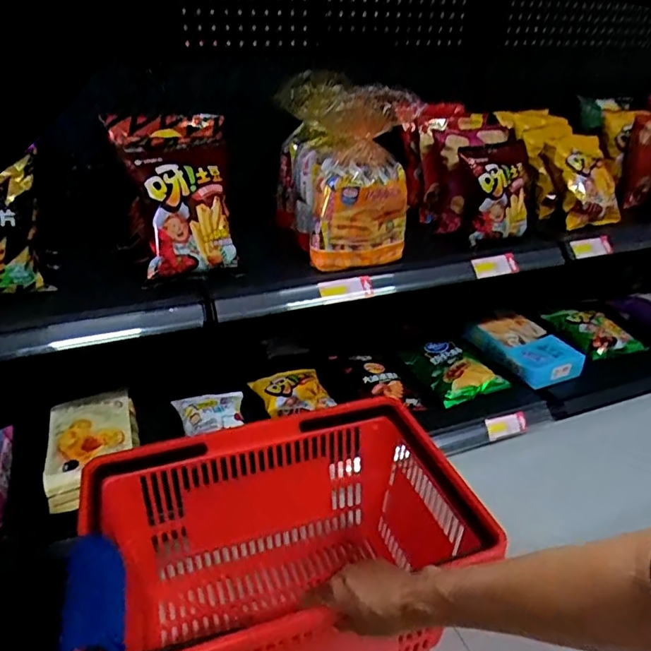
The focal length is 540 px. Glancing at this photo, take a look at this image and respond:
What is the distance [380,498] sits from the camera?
0.926m

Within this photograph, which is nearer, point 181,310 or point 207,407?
point 181,310

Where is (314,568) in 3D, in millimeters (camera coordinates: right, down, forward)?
(-18, 401, 898)

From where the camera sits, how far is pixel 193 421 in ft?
3.255

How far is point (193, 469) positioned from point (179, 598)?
21.6cm

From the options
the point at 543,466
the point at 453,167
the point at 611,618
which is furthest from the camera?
the point at 543,466

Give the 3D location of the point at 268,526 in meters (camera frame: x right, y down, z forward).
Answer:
(-0.094, 0.332, 0.899)

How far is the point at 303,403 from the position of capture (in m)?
1.035

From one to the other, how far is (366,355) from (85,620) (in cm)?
75.7

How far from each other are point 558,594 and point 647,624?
0.060 m

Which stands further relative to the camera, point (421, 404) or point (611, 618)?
point (421, 404)

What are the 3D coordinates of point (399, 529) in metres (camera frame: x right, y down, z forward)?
(0.118, 0.325, 0.865)

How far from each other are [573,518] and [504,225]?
1.971 feet

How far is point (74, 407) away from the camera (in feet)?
3.245

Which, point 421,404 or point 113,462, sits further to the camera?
point 421,404

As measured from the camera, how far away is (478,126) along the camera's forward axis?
0.997 m

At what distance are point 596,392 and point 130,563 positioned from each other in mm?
997

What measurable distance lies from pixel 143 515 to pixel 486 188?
76.2 cm

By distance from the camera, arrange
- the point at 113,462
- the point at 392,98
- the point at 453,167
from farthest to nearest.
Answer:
the point at 453,167, the point at 392,98, the point at 113,462

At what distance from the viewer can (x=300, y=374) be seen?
1.127m

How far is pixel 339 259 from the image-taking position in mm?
912

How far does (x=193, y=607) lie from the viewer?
2.747 feet

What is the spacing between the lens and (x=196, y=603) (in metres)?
0.843
